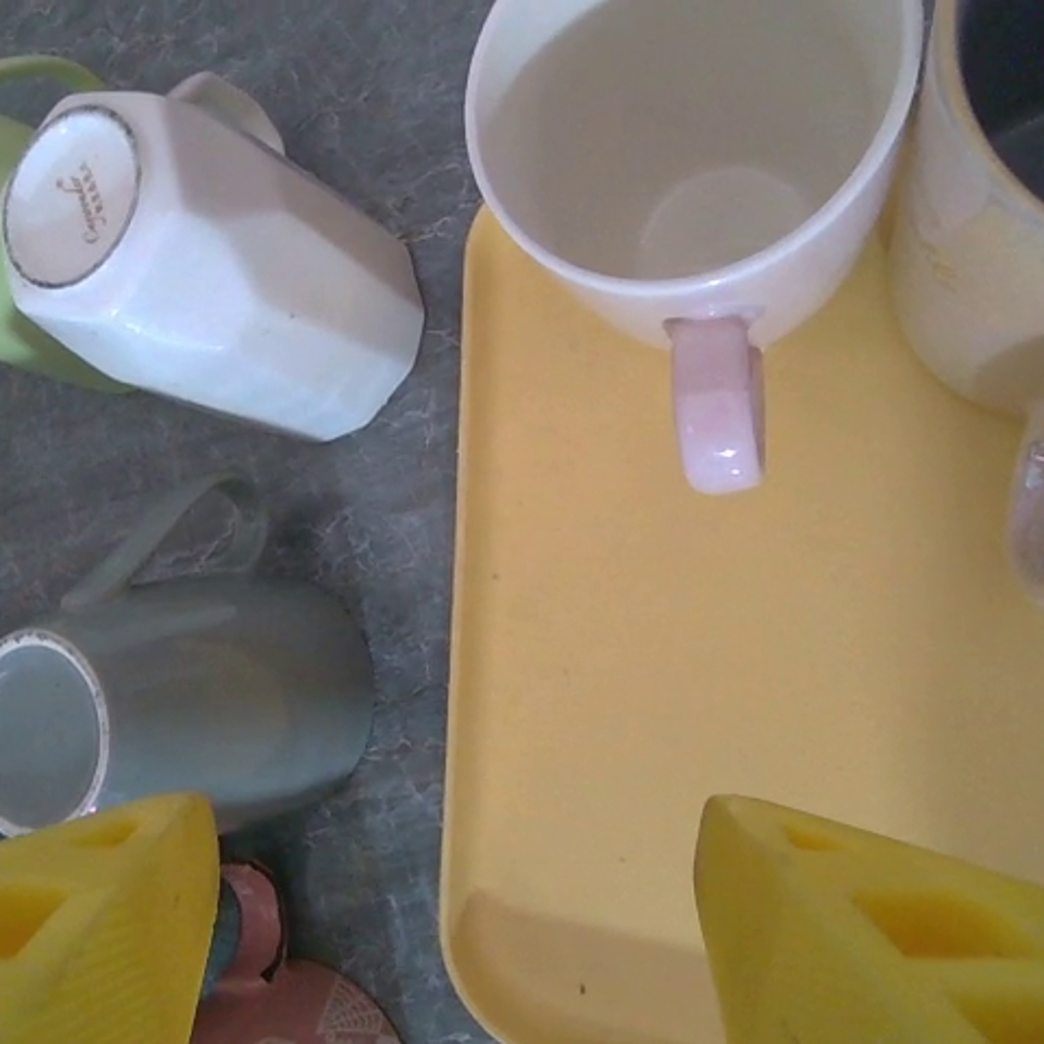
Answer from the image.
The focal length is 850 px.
Report the longest visible dimension of the white mug at pixel <179, 255>.
124 mm.
Hey, how wide's the white mug at pixel <179, 255>?
74 mm.
Determine whether the pink handle at pixel <721, 412> or the yellow tray at pixel <818, 642> is closer to the camera.
The pink handle.
